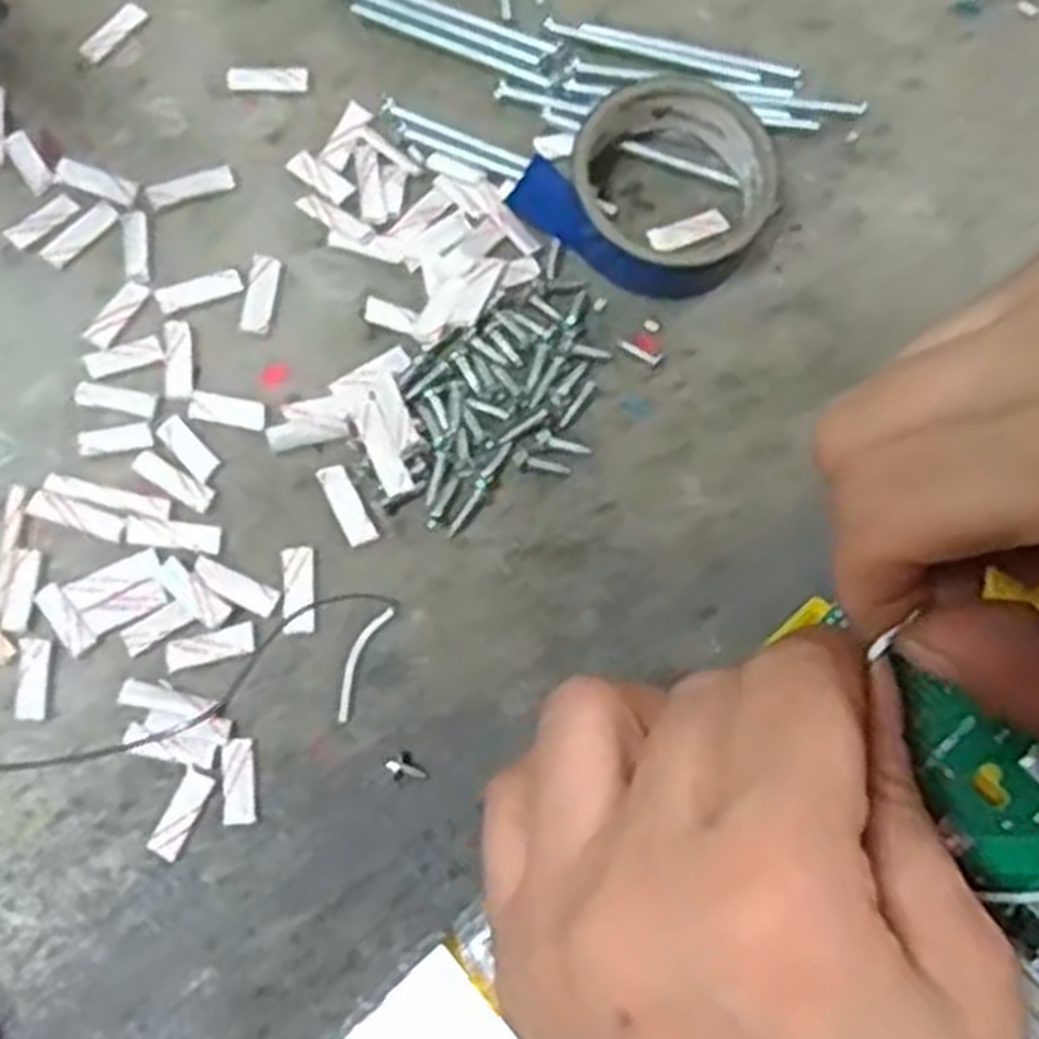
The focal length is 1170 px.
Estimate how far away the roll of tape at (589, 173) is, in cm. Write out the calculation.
Endpoints: (533, 157), (720, 285)
Physical size ≈ 5.8 cm
Apparent size = sqrt((720 - 533)^2 + (285 - 157)^2) = 227 px
Depth = focal length * physical size / apparent size = 1170 * 5.8 / 227 = 29.9 cm
